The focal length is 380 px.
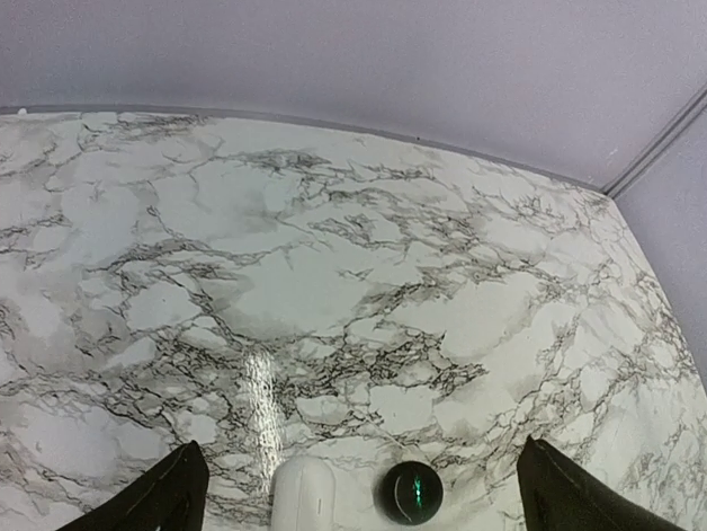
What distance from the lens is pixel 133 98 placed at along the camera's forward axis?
37.7 centimetres

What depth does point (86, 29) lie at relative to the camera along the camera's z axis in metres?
0.287

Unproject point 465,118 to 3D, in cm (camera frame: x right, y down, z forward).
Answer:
(16.7, -21.9, 52.4)

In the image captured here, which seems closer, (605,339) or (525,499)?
(525,499)

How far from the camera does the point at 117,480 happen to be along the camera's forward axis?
0.614 ft

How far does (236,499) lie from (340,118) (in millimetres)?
449

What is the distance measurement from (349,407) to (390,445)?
4.4cm

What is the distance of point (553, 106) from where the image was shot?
0.523 m

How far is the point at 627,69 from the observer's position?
462 millimetres

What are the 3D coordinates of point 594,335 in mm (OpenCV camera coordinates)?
(318, 91, 426)

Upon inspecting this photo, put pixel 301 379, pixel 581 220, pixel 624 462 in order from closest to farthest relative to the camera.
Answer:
1. pixel 301 379
2. pixel 624 462
3. pixel 581 220

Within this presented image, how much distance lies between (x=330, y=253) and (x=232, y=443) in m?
0.188

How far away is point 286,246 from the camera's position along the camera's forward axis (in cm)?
33.6

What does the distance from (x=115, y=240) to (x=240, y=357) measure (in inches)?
5.84

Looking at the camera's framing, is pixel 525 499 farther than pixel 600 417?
No

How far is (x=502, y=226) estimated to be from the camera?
472 mm

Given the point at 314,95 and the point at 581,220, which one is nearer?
the point at 314,95

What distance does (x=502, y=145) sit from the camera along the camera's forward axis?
0.582m

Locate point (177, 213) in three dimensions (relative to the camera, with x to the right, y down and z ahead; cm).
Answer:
(-15.8, -4.7, 31.4)

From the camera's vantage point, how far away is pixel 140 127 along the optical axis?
35.5 cm

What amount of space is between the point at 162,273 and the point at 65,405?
0.129m

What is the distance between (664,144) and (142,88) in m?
0.956

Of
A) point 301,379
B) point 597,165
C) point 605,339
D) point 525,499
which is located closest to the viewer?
point 525,499
